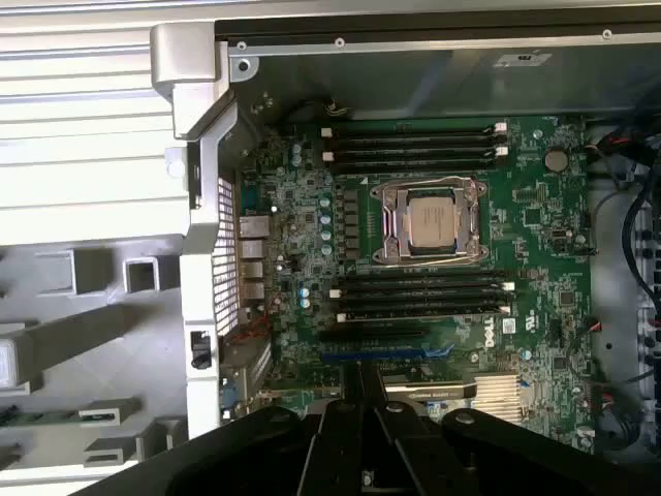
the spot at (458,476) or the spot at (637,298) nearer to camera
The spot at (458,476).
How far back from the lens is the spot at (138,162)?
37.8 cm.
camera-to-spot at (136,446) minus camera-to-spot at (434,466)?
29.0 cm.
Checking: how far is the spot at (27,309) from my camera right now?
37.2 cm.
